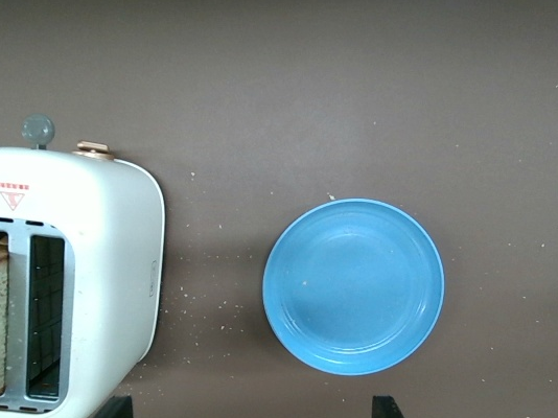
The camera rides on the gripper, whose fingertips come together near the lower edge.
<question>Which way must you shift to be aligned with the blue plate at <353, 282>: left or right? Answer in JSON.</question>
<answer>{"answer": "right"}</answer>
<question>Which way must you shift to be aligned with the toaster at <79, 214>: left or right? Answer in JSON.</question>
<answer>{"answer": "left"}</answer>
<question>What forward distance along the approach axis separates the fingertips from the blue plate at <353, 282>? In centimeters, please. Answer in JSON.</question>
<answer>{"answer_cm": 30}</answer>
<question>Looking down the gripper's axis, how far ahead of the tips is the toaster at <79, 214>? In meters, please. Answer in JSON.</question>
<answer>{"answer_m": 0.13}</answer>
